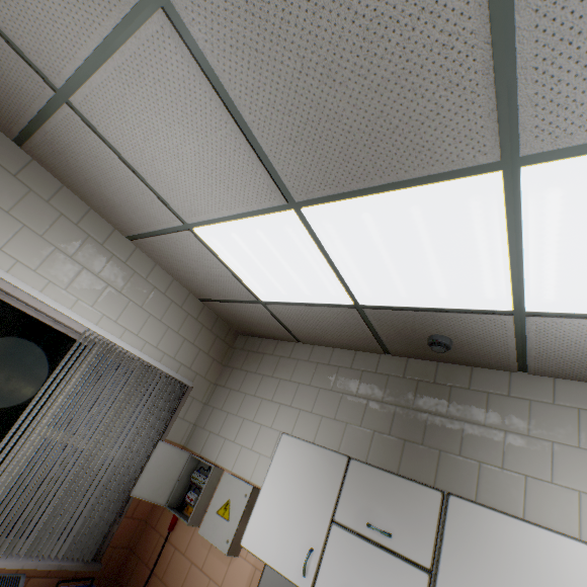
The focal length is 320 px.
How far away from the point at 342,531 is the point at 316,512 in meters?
0.21

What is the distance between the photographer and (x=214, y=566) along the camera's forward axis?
2.61 m

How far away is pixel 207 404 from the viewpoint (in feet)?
12.3

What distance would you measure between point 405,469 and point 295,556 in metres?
0.97

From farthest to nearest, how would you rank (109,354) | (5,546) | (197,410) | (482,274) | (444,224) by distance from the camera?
(197,410), (109,354), (5,546), (482,274), (444,224)

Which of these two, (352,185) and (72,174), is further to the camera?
(72,174)

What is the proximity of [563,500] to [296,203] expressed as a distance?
2.32 metres

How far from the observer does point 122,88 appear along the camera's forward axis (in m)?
1.59

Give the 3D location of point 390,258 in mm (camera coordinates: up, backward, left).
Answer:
(199, -1893, -556)

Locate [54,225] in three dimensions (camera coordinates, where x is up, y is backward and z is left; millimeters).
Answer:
(550, -2589, 1939)

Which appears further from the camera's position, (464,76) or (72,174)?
(72,174)

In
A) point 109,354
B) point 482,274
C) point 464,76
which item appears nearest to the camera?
point 464,76

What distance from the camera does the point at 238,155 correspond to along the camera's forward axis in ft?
5.49

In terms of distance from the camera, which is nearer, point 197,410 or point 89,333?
point 89,333

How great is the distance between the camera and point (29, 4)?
4.60 feet

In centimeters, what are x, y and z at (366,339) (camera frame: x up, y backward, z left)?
(-41, -289, -65)

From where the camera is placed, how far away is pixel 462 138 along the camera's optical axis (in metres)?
1.21

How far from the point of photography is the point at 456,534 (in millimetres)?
1704

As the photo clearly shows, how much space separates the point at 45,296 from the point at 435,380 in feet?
10.3

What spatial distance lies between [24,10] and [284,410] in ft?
10.4

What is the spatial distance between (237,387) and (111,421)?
1.30 metres

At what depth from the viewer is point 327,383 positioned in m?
3.14

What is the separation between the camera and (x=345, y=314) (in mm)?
2651
